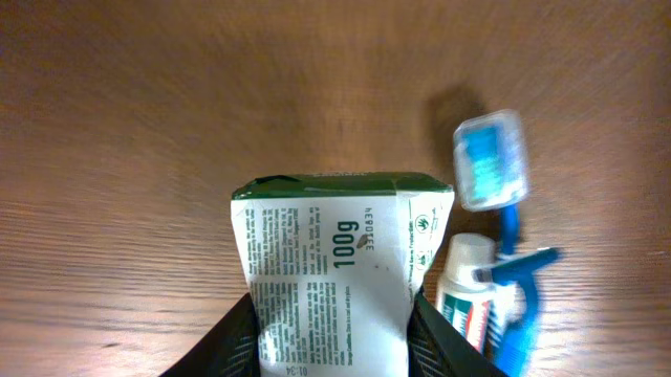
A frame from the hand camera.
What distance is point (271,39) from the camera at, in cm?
Close to 14.1 centimeters.
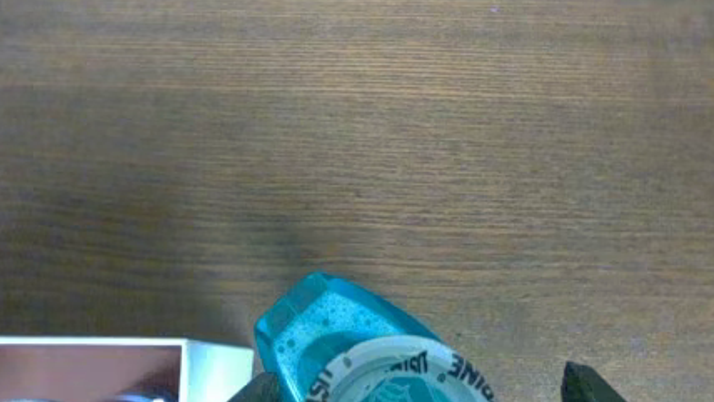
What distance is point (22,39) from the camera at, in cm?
Close to 30.0 centimeters.
